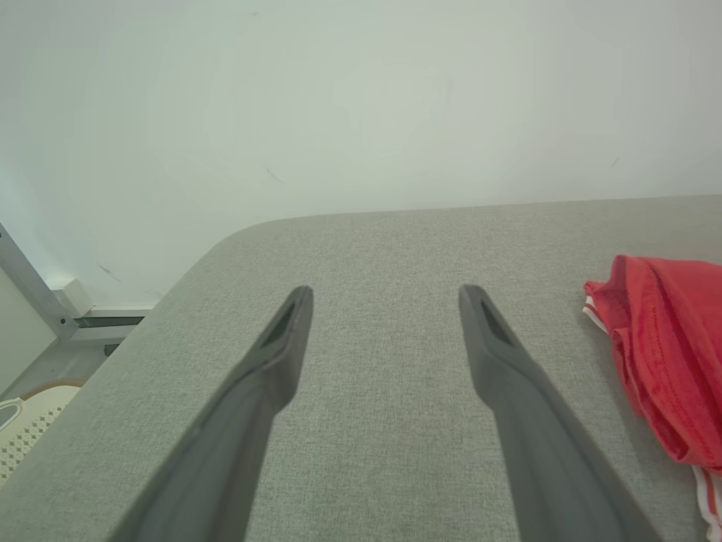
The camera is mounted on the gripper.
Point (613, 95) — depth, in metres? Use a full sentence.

The camera sees point (613, 95) at a depth of 0.528 m.

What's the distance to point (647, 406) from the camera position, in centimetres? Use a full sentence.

The range from the camera to point (647, 406) is 18.4 cm.

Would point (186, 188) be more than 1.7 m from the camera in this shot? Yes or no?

no

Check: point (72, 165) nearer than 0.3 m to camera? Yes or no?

no

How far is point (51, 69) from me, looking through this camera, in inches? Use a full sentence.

Point (51, 69) lies at roughly 25.3 in from the camera.

